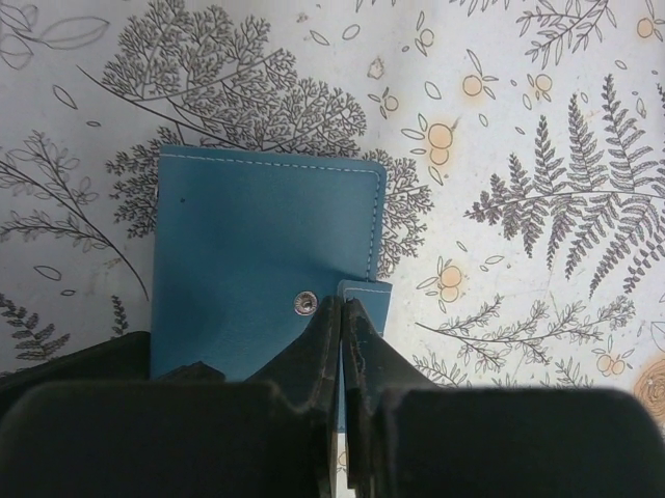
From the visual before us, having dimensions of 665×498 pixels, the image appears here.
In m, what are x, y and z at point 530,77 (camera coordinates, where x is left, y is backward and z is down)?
(-0.082, -0.184, -0.071)

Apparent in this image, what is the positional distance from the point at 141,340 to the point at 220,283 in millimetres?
36

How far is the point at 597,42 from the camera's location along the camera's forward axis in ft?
0.62

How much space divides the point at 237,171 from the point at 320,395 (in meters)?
0.09

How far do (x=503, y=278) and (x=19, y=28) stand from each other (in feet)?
0.66

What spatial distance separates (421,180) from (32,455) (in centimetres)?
16.7

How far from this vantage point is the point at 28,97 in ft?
0.47

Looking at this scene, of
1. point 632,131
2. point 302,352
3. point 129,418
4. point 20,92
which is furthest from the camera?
point 632,131

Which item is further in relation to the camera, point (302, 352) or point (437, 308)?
point (437, 308)

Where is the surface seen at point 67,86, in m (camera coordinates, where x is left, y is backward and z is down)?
(0.086, -0.147, -0.052)

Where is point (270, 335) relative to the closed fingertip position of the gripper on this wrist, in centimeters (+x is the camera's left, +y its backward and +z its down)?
(2.5, -0.8, 1.0)

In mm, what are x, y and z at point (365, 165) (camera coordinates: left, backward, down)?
(-11, -150, -28)

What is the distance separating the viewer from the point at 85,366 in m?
0.15

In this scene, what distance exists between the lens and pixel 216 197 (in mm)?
145

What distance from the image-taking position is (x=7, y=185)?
0.486ft

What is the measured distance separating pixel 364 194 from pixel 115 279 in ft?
0.31

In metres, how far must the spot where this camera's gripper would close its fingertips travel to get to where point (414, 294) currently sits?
0.05

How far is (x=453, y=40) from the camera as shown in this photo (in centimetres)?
17.4

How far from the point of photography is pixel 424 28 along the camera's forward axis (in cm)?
17.0

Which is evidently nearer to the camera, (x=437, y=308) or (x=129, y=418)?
(x=129, y=418)

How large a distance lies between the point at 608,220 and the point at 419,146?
104mm

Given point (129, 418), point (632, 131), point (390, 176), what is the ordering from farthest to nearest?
point (632, 131) > point (390, 176) > point (129, 418)

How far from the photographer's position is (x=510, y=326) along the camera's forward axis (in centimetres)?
20.7

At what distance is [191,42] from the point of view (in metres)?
0.15

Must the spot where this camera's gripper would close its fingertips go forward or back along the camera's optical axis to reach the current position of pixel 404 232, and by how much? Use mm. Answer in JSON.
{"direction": "forward", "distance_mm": 36}

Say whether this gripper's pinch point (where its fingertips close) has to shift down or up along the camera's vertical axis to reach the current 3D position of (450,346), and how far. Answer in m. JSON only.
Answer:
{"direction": "down", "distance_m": 0.024}

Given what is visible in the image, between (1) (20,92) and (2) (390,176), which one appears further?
(2) (390,176)
